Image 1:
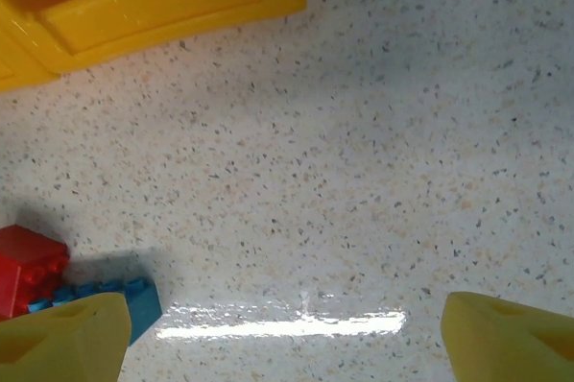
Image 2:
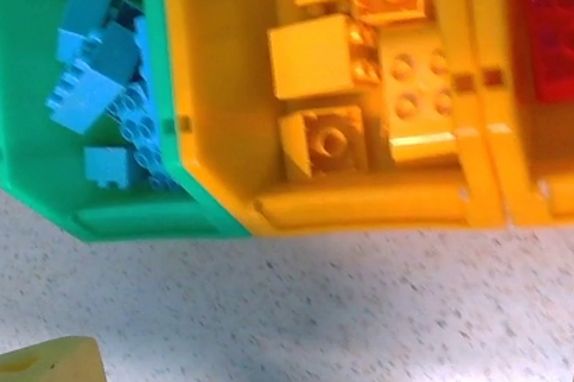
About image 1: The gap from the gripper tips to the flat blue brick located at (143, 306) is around 0.133m.
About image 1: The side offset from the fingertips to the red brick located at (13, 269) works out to 0.137m to the left.
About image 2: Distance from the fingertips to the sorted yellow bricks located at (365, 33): 0.176m.
